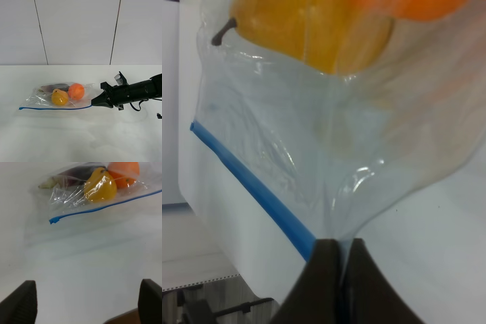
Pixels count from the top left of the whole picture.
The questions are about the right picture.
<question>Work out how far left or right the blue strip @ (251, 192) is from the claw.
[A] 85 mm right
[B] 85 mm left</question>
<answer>B</answer>
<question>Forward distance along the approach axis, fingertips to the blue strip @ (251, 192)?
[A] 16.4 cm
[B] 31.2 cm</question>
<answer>B</answer>
